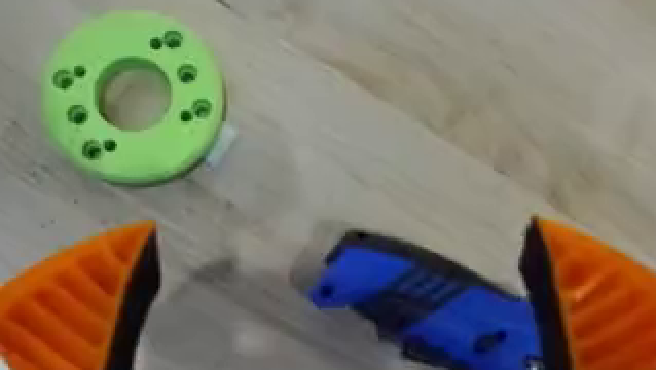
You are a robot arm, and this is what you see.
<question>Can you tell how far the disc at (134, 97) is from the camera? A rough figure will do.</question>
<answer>Approximately 16 in.</answer>
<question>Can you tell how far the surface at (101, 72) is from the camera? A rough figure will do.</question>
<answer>Approximately 15 in.</answer>
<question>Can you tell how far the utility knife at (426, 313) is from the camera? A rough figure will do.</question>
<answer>Approximately 14 in.</answer>
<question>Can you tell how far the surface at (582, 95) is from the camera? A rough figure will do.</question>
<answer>Approximately 17 in.</answer>
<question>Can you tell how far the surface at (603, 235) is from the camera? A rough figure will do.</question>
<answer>Approximately 17 in.</answer>
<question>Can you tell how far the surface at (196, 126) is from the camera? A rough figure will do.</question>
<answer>Approximately 15 in.</answer>
